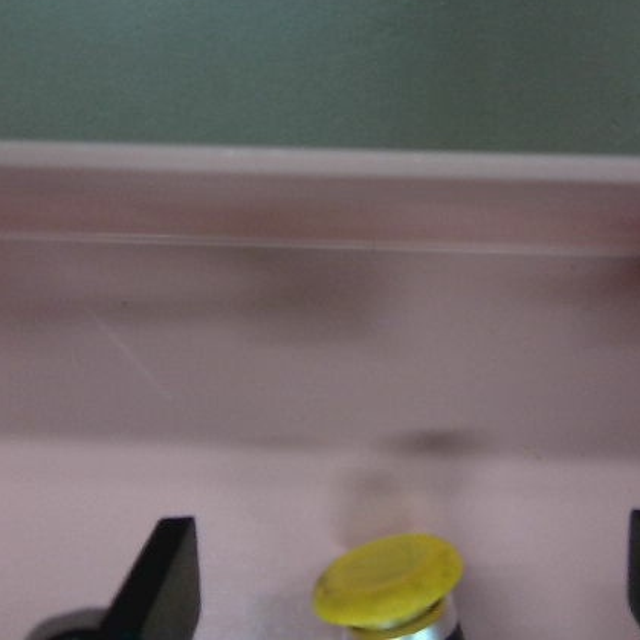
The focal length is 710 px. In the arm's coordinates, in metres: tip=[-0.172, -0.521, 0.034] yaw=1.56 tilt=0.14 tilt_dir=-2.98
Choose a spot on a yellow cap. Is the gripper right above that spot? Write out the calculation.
Yellow cap: pixel (388, 579)
Going straight down, the gripper lands at: (403, 488)
Gap right in the image ≈ -0.005 m
Gap up in the image ≈ -0.015 m
Image right, in the arm's axes = (cos(yaw), sin(yaw)) = (cos(1.56), sin(1.56)) = (0.011, 1.000)
Image up, in the arm's axes = (-sin(yaw), cos(yaw)) = (-1.000, 0.011)
Move = gap right · image right + gap up · image up = -0.005 · (0.011, 1.000) + (-0.015) · (-1.000, 0.011) = (0.015, -0.005) m
New position = tip + move = (-0.172, -0.521) + (0.015, -0.005) = (-0.157, -0.526) m
Distance to move = √(0.015² + (-0.005)²) = 0.016 m
Lined up (within 0.02 m)? 0.016 < 0.02, so yes
